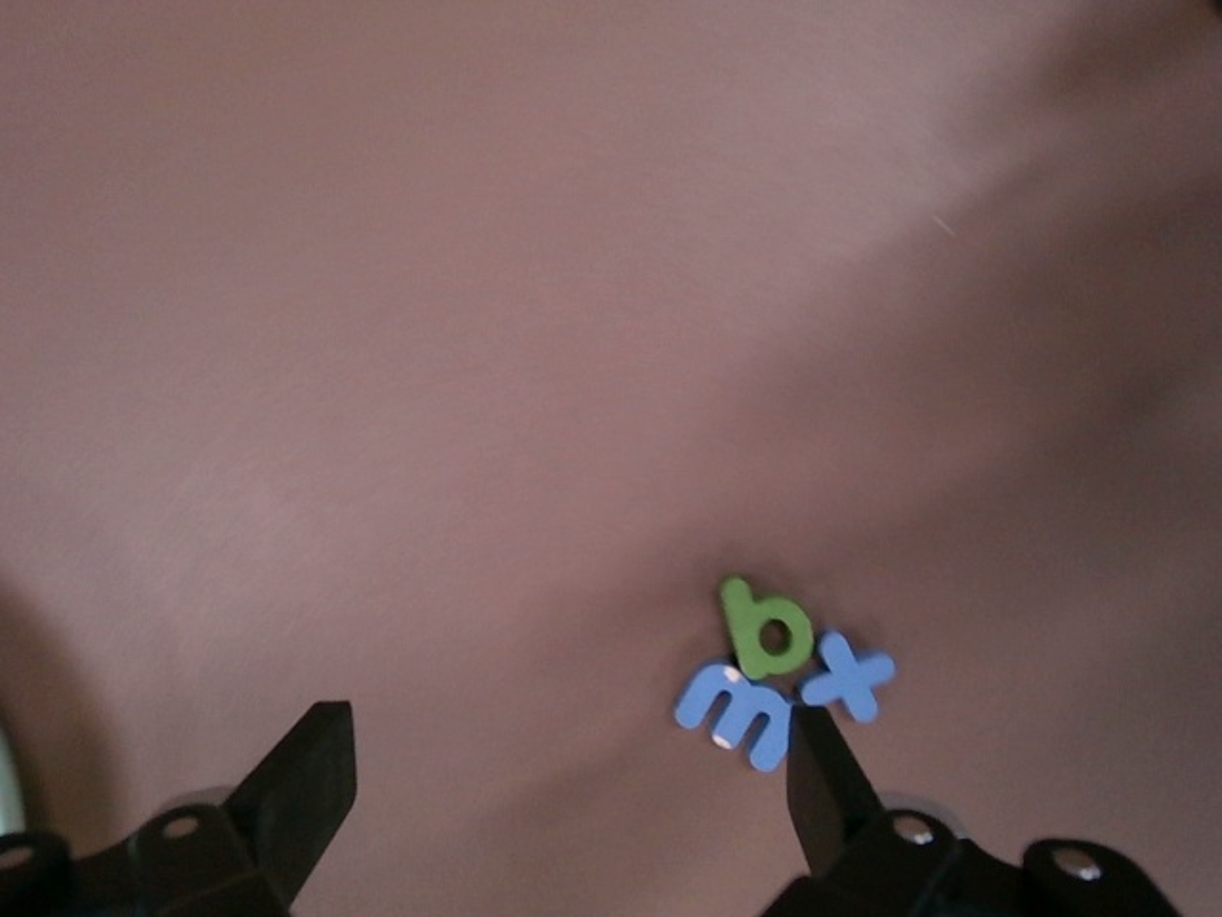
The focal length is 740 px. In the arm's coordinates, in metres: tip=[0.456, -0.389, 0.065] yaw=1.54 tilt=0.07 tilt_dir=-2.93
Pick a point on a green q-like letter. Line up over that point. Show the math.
Green q-like letter: pixel (768, 627)
Spot straight below the gripper: (589, 656)
Gap right in the image ≈ 0.058 m
Gap up in the image ≈ 0.010 m
Image right, in the arm's axes = (cos(yaw), sin(yaw)) = (cos(1.54), sin(1.54)) = (0.031, 1.000)
Image up, in the arm's axes = (-sin(yaw), cos(yaw)) = (-1.000, 0.031)
Move = gap right · image right + gap up · image up = 0.058 · (0.031, 1.000) + 0.010 · (-1.000, 0.031) = (-0.008, 0.058) m
New position = tip + move = (0.456, -0.389) + (-0.008, 0.058) = (0.448, -0.331) m
Distance to move = √((-0.008)² + 0.058²) = 0.059 m
Lined up before the move (within 0.02 m)? 0.059 ≥ 0.02, so no
